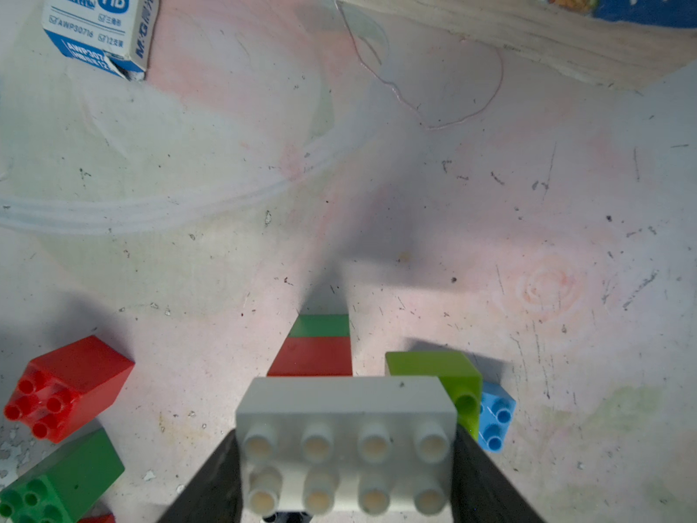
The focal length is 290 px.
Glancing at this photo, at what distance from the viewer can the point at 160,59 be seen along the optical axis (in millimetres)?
177

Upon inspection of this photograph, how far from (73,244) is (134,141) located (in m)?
0.074

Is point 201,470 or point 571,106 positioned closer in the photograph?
point 201,470

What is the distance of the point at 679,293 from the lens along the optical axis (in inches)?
7.39

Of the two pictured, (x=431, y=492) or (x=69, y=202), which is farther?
(x=69, y=202)

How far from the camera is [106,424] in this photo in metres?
0.193

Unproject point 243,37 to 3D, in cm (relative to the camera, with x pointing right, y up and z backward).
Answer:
(-6.3, 12.3, -17.6)

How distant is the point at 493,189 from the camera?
0.183 meters

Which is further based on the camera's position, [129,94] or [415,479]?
[129,94]

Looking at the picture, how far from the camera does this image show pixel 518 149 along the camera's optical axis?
18.1cm

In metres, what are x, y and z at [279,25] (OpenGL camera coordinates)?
(-0.041, 0.129, -0.176)

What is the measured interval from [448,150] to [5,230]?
0.286m

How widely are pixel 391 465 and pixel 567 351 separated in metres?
0.176

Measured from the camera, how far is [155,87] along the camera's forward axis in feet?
0.585

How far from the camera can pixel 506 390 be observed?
0.191 meters

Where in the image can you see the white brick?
[347, 402]

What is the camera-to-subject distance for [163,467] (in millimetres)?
195

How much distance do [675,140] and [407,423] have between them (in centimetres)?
23.4
